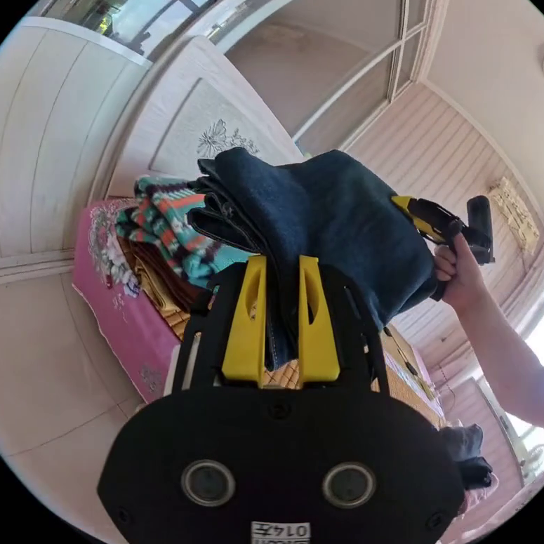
In terms of distance to the camera, which is greater: the spot at pixel x=161, y=387 or the spot at pixel x=314, y=111? Answer: The spot at pixel x=314, y=111 sits farther back.
In terms of distance to the camera, which is greater: the spot at pixel x=357, y=154 or the spot at pixel x=141, y=378? Answer: The spot at pixel x=357, y=154 sits farther back.
In terms of distance to the camera, which is greater: the spot at pixel x=182, y=166 or the spot at pixel x=160, y=100? Answer: The spot at pixel x=182, y=166 sits farther back.
